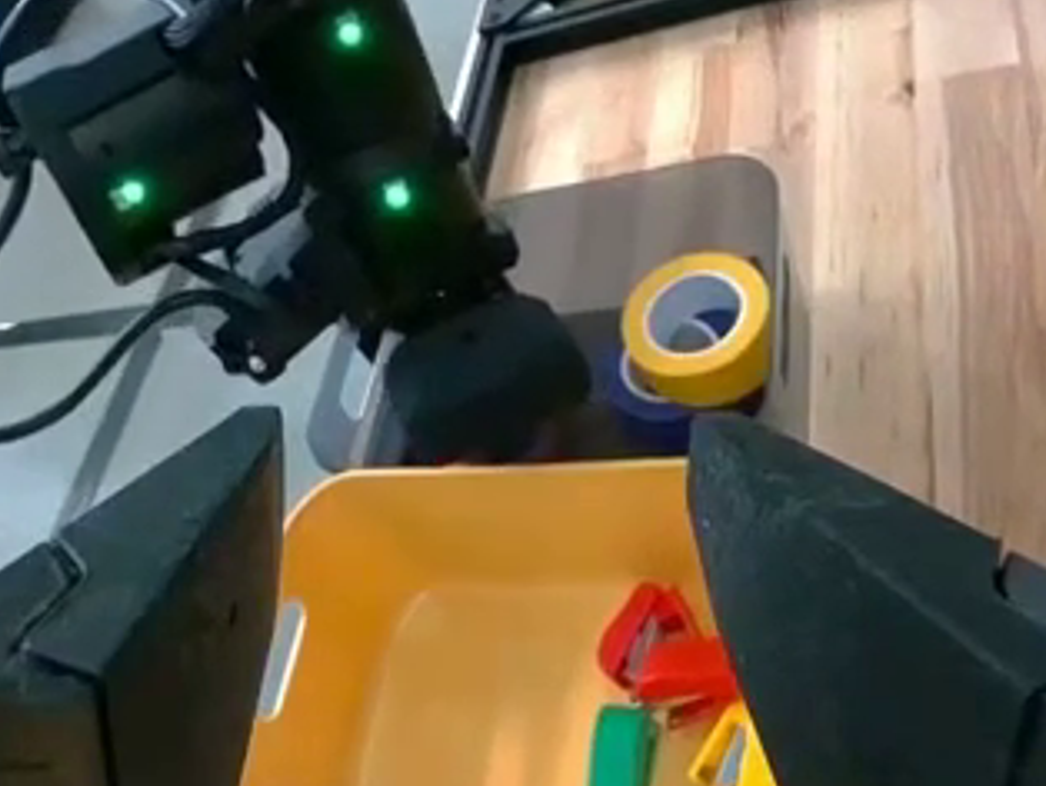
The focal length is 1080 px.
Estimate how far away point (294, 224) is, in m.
0.382
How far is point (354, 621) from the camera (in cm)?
46.1
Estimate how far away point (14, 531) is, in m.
2.068
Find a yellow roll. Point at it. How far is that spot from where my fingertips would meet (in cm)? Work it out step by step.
Where the fingertips would meet: pixel (497, 481), depth ~ 11.0 cm
Yellow roll: pixel (704, 378), depth ~ 42.1 cm
Forward = object depth - fingertip depth = 42.1 - 11.0 = 31.1 cm
Right of the fingertips ~ 11.0 cm
Down from the fingertips ~ 1.4 cm
Total distance = sqrt(forward**2 + right**2 + down**2) = sqrt(31.1**2 + 11.0**2 + 1.4**2) = 33.0 cm
